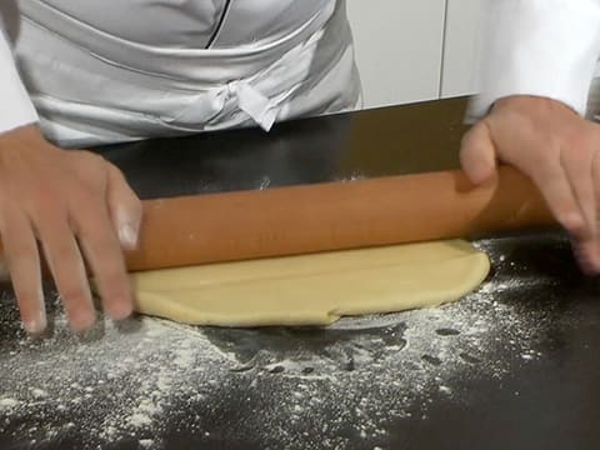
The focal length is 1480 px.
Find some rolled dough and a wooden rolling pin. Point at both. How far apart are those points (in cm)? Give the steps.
Rolled dough: pixel (311, 285), depth ≈ 99.6 cm
Wooden rolling pin: pixel (334, 219), depth ≈ 101.3 cm
Offset in the image plane ≈ 4.7 cm
Depth offset = 101.3 - 99.6 = 1.7 cm
Straight-line distance = sqrt(offset in the image plane^2 + depth offset^2) = sqrt(4.7^2 + 1.7^2) = 5.0 cm
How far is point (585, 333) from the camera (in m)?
0.95
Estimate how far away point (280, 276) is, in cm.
101.1
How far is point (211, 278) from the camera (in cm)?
101.4
